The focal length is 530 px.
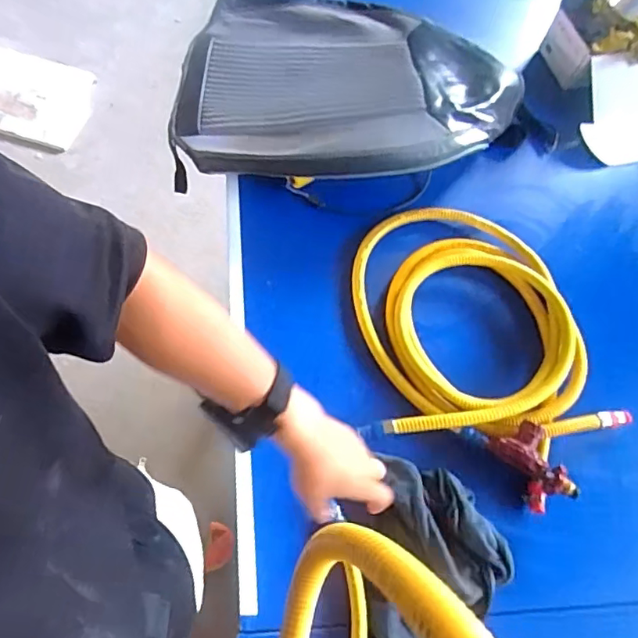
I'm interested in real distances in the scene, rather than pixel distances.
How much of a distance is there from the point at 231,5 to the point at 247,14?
3.8cm

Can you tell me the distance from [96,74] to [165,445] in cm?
154.8

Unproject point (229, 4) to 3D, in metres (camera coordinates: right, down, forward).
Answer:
(-0.189, -0.649, 1.059)

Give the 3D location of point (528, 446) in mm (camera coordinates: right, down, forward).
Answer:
(268, 165, 727)

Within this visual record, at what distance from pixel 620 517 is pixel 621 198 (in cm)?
54.5

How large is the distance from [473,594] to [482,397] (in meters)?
0.25

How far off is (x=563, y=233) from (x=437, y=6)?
28.04 inches

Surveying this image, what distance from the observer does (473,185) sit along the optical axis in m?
1.00

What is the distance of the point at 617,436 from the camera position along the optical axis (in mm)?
845

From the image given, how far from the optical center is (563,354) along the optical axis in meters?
0.82

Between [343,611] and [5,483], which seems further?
[343,611]

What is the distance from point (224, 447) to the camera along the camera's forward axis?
1.37 meters

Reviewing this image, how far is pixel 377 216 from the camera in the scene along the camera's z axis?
899 mm

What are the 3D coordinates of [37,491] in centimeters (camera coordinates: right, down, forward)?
(-17.3, 10.5, 30.9)

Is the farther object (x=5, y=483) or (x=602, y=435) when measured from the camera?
(x=602, y=435)

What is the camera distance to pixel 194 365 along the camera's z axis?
45.5 centimetres

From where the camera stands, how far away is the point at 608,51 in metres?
1.06

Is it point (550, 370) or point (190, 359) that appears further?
point (550, 370)

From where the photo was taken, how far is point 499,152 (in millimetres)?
1033

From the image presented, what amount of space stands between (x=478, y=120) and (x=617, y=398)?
50.3 centimetres

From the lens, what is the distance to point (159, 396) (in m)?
1.38

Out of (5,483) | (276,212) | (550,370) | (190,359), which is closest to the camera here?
(5,483)

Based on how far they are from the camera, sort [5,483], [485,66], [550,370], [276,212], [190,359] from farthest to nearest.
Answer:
[485,66], [276,212], [550,370], [190,359], [5,483]
